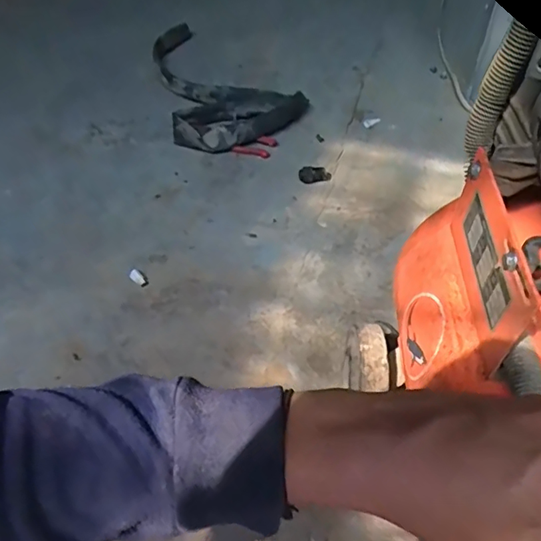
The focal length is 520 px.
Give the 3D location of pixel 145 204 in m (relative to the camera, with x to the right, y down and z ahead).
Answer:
(-0.207, -0.109, 0.852)

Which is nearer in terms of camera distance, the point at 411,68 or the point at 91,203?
the point at 91,203

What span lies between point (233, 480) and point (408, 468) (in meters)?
0.07

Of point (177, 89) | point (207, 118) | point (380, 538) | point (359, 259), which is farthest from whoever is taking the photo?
point (177, 89)

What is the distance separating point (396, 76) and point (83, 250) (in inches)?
29.16

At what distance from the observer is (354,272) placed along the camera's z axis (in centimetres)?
73.3

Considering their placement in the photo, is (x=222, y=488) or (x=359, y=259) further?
(x=359, y=259)

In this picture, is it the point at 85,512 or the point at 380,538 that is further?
the point at 380,538

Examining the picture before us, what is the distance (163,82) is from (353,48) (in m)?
0.48

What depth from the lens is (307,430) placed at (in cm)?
22.0

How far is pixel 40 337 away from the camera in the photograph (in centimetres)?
67.5

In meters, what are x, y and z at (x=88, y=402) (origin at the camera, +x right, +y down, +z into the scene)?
(-0.081, 0.059, 0.229)

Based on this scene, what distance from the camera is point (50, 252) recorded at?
2.764 ft

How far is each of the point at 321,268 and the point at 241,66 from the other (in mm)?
625

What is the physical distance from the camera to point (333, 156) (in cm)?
92.9

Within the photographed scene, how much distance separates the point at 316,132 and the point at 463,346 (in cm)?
66.5

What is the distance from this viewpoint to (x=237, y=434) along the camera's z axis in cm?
21.6

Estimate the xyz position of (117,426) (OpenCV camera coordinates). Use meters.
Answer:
(-0.064, 0.066, 0.217)

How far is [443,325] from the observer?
0.41 meters

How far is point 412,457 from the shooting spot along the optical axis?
20.8 centimetres

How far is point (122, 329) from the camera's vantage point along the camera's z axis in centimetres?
66.3

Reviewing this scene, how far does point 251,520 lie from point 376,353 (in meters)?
0.31

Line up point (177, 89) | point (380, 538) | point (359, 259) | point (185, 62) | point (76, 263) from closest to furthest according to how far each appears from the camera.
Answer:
point (380, 538)
point (359, 259)
point (76, 263)
point (177, 89)
point (185, 62)
